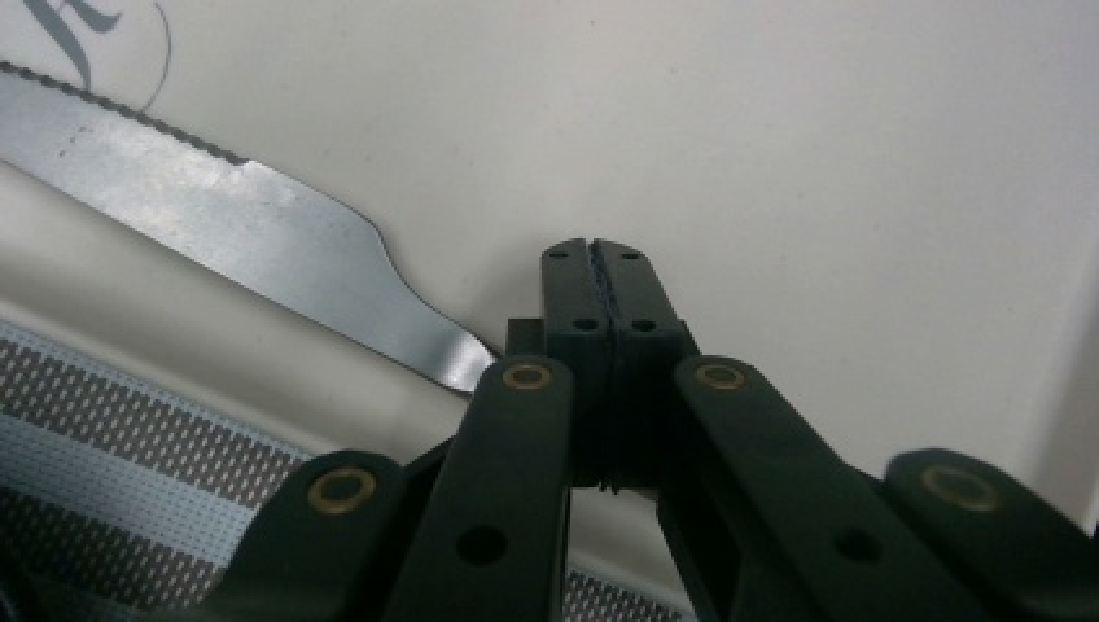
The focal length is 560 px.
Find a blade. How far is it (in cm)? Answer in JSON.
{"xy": [231, 218], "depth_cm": 9.9}
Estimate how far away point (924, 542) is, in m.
0.05
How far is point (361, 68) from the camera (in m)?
0.10
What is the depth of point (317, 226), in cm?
10.1
